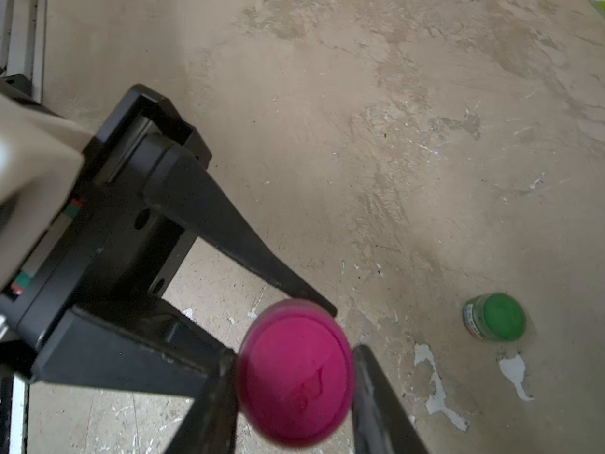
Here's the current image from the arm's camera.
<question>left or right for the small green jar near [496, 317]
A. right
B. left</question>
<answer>A</answer>
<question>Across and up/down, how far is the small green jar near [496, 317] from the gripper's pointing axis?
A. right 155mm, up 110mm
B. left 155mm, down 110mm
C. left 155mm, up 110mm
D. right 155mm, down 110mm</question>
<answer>D</answer>
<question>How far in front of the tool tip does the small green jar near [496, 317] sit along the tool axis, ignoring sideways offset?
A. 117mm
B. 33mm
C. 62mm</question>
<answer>A</answer>
